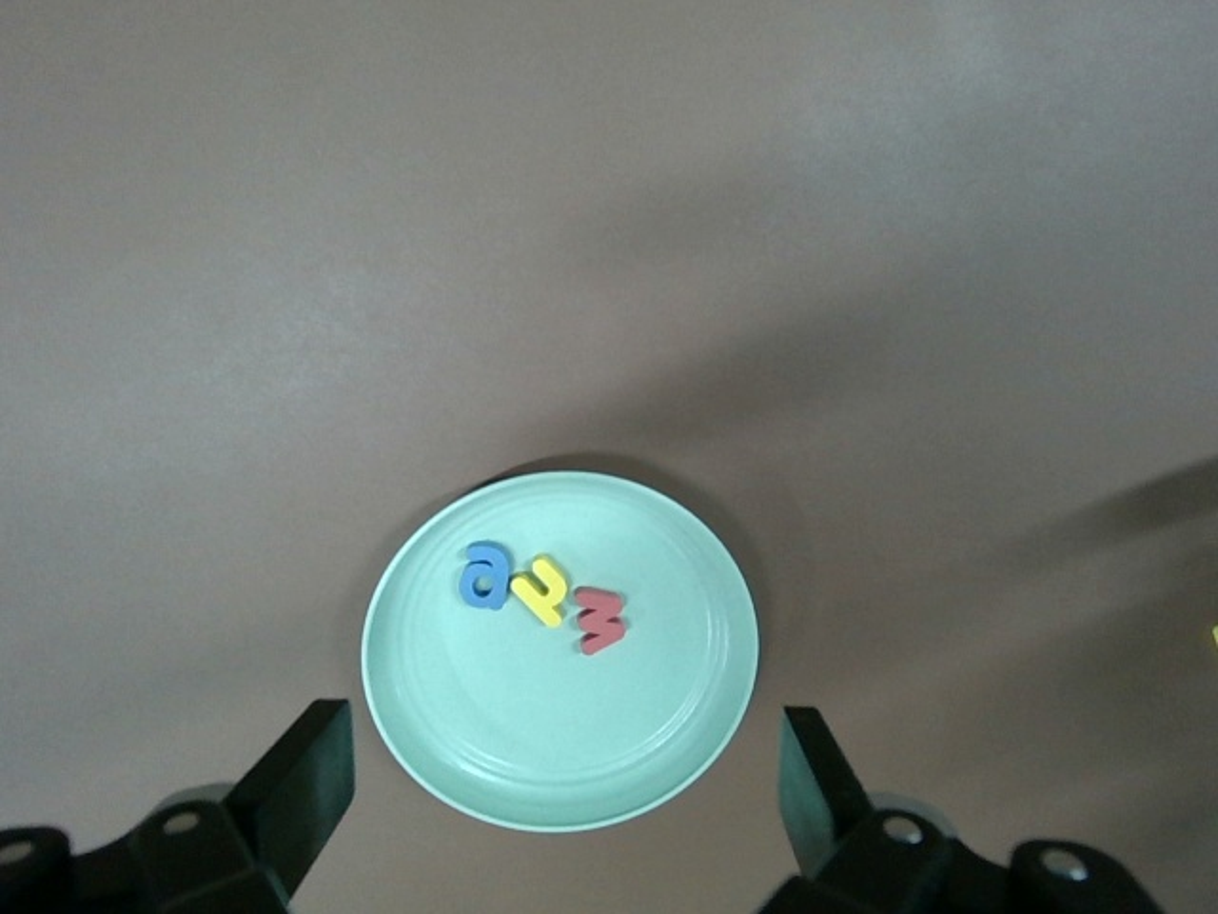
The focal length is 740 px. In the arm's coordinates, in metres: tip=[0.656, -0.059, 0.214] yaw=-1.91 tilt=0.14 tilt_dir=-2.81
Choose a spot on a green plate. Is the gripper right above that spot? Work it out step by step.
Green plate: pixel (535, 734)
Going straight down, the gripper lands at: (556, 506)
Error right in the picture ≈ -0.016 m
Error up in the picture ≈ -0.130 m
Picture right, in the arm's axes = (cos(yaw), sin(yaw)) = (cos(-1.91), sin(-1.91)) = (-0.333, -0.943)
Picture up, in the arm's axes = (-sin(yaw), cos(yaw)) = (0.943, -0.333)
Move = error right × picture right + error up × picture up = -0.016 × (-0.333, -0.943) + (-0.130) × (0.943, -0.333) = (-0.117, 0.058) m
Target = tip + move = (0.656, -0.059) + (-0.117, 0.058) = (0.539, -0.001) m
Length of the move = √((-0.117)² + 0.058²) = 0.131 m
Lined up (within 0.02 m)? 0.131 ≥ 0.02, so no
